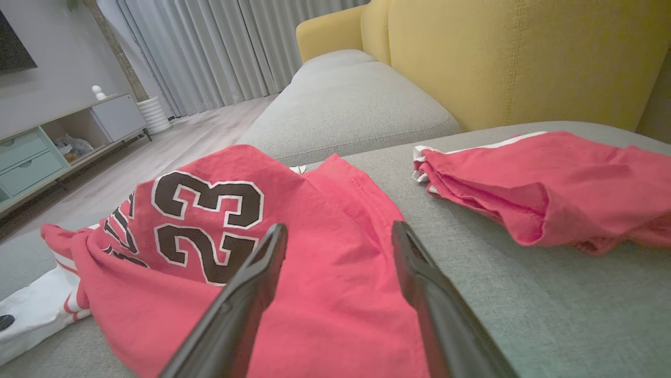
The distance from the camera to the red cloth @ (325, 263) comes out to 180 millimetres.
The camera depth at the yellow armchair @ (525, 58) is 418 millimetres.
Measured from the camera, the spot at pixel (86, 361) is 169 millimetres away.
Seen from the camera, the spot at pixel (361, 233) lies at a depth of 195 millimetres.
